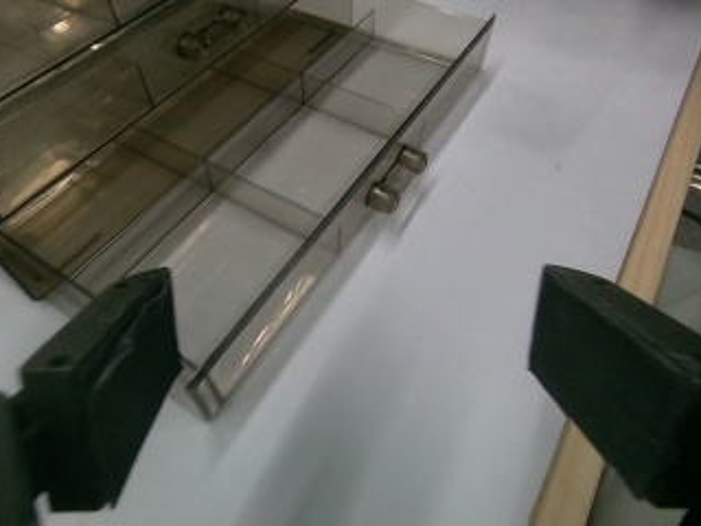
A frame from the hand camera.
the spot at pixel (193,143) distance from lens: 22.8cm.
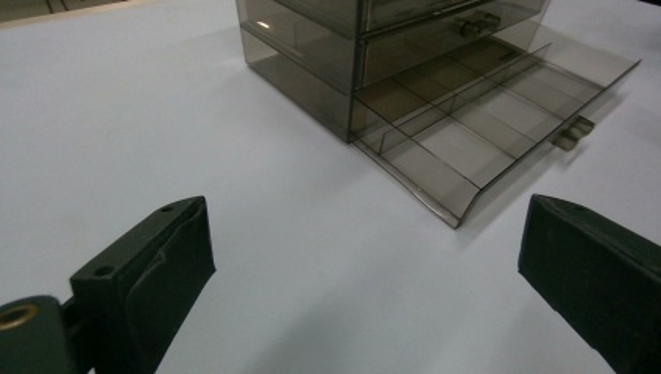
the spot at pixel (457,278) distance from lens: 16.5cm.
